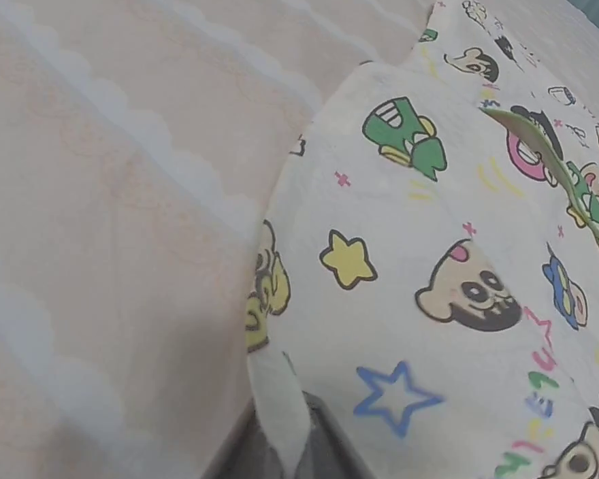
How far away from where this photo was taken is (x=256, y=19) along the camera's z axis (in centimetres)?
19.1

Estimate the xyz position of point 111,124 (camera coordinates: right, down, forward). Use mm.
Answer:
(-76, -46, 127)

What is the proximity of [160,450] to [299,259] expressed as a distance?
75 mm

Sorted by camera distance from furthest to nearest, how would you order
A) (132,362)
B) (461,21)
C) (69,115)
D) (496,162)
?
1. (461,21)
2. (496,162)
3. (69,115)
4. (132,362)

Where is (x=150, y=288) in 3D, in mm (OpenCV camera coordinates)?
(-47, 16, 107)

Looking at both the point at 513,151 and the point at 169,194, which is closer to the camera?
the point at 169,194

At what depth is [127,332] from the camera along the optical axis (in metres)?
0.10

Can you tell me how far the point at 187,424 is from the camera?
0.09 metres

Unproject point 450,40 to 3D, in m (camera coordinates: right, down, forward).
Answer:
(0.124, -0.160, 0.249)

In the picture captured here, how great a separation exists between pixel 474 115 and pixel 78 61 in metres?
0.21

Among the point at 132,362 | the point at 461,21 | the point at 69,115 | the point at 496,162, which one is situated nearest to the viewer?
the point at 132,362

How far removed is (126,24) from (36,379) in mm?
172

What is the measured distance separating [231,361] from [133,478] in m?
0.04

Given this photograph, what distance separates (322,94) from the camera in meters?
0.17

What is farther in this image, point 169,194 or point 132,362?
point 169,194

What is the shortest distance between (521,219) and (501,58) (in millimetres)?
190

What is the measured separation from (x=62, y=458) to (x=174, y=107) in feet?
0.44

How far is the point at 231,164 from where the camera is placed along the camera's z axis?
13.7 centimetres

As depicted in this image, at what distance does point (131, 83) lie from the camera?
0.14m

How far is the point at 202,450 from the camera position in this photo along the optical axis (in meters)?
0.09

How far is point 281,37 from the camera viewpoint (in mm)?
189

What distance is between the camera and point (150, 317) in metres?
0.10

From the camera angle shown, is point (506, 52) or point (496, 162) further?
point (506, 52)
